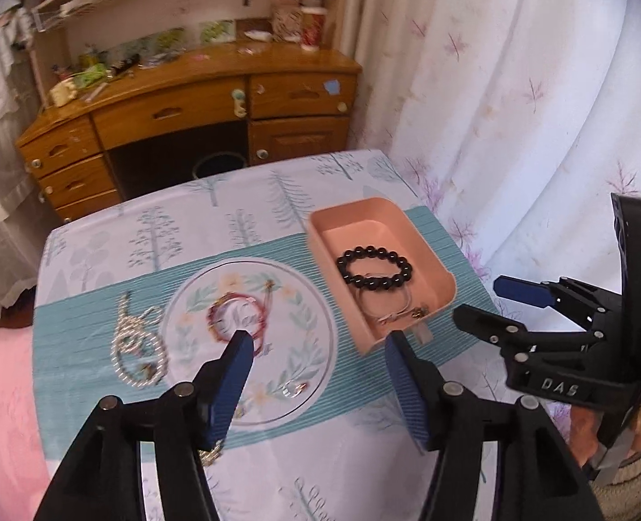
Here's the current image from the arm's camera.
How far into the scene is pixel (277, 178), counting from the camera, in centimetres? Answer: 43.5cm
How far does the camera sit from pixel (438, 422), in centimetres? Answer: 6.3cm
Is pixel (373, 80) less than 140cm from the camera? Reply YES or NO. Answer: YES
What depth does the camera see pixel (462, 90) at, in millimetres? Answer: 445mm
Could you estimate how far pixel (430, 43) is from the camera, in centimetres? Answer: 41.7cm
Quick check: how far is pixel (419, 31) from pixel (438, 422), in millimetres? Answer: 773mm
